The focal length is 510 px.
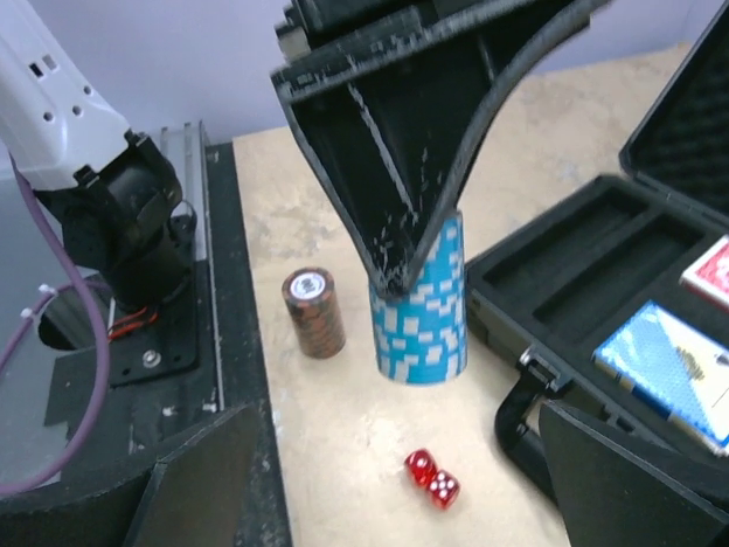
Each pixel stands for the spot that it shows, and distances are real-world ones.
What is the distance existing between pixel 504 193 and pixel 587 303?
7.54 inches

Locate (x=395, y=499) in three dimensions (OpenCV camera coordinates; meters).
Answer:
(0.021, 0.152, 0.336)

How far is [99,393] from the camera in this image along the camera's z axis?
343mm

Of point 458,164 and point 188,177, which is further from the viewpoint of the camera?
point 188,177

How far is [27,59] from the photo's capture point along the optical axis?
0.33 metres

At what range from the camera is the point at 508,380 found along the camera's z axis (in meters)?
0.39

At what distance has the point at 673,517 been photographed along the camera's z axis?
0.229 feet

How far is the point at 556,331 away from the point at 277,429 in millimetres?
222

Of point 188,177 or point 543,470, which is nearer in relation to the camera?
point 543,470

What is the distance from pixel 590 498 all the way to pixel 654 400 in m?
0.24

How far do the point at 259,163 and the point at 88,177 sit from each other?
0.948 ft

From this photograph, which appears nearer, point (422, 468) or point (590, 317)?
point (422, 468)

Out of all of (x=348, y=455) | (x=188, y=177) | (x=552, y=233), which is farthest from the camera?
(x=188, y=177)

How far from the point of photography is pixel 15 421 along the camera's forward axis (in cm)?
40.7

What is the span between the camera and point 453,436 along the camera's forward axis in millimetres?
361

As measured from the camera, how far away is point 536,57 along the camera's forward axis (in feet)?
0.45

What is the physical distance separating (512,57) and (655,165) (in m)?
0.39

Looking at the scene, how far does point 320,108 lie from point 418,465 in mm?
253

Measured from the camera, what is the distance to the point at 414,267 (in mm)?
181

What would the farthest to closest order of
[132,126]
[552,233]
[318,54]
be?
[132,126] > [552,233] > [318,54]

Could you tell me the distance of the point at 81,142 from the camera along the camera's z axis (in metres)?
0.35

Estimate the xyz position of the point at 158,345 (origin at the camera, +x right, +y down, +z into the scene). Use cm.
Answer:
(-17.2, 6.0, 43.9)

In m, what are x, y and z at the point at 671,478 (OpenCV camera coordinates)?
(0.049, 0.033, 0.076)
